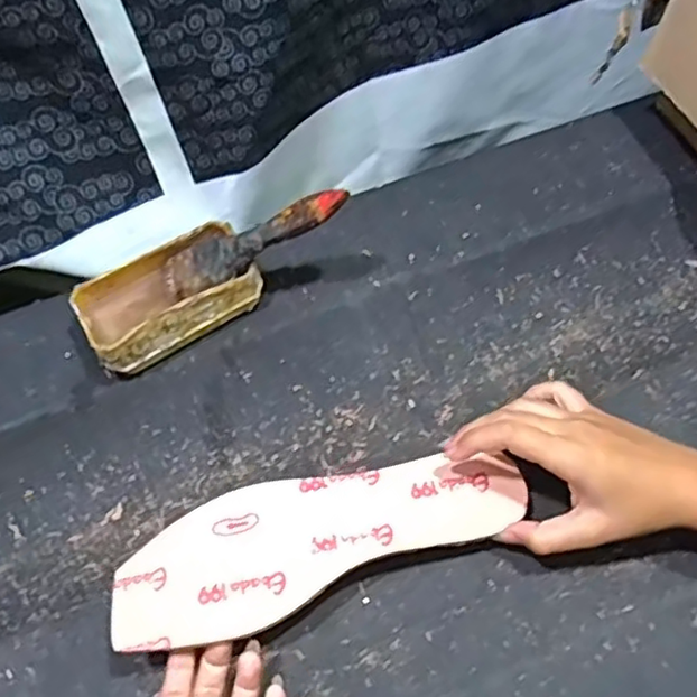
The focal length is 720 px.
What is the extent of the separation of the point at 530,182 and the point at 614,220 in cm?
7.3

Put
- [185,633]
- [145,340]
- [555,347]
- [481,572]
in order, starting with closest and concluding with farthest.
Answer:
[185,633] < [481,572] < [145,340] < [555,347]

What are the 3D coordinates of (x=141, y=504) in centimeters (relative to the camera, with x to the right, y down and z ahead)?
(-14.3, 10.8, 50.0)

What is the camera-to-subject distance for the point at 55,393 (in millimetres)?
513

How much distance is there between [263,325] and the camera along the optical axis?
21.00 inches

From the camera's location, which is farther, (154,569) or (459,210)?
(459,210)

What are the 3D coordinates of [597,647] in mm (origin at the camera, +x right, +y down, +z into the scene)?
(140, 168, 405)

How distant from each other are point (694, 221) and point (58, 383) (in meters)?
0.507

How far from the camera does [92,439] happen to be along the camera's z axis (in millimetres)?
512

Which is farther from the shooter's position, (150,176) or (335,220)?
(150,176)

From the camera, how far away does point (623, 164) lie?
0.588 metres

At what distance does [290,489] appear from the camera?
430 millimetres

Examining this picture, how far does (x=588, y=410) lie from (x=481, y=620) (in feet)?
0.454

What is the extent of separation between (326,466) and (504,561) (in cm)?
13.3

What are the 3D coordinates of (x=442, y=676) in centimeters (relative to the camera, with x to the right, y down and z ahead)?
(5.3, 18.4, 40.5)

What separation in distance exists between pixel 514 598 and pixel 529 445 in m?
0.099

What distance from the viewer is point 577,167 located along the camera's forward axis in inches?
23.16

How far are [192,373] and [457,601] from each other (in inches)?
9.45

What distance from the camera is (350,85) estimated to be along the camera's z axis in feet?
2.334

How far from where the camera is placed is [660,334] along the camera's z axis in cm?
53.1

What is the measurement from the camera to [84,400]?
1.676ft

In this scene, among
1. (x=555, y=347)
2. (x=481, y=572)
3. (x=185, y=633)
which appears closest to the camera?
(x=185, y=633)

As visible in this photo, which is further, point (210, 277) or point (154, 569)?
point (210, 277)
